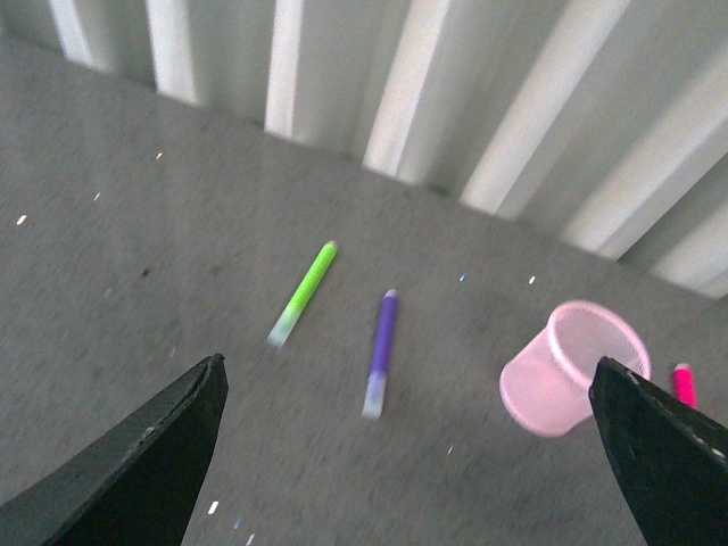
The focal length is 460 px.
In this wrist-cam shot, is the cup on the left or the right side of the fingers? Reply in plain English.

Going by the photo, right.

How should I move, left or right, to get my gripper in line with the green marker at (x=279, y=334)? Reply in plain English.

I'm going with left.

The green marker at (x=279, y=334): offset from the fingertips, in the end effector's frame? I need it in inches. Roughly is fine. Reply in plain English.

You'd move 3 in left, 7 in down and 10 in forward.

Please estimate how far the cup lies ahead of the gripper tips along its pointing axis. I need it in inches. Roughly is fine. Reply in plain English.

8 in forward.

